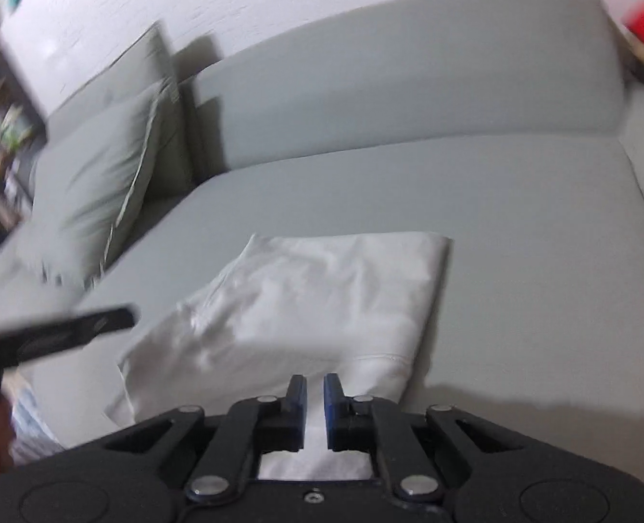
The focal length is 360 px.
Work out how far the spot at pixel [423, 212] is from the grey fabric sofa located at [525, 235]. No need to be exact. 103 mm.
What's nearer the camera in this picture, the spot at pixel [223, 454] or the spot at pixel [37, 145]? The spot at pixel [223, 454].
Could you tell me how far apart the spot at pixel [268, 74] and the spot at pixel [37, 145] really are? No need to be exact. 1484 mm.
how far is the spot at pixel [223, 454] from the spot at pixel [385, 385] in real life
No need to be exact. 143 mm.
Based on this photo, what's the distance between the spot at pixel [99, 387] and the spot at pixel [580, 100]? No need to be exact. 702 mm.
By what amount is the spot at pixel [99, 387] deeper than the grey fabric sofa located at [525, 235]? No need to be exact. 40 mm.
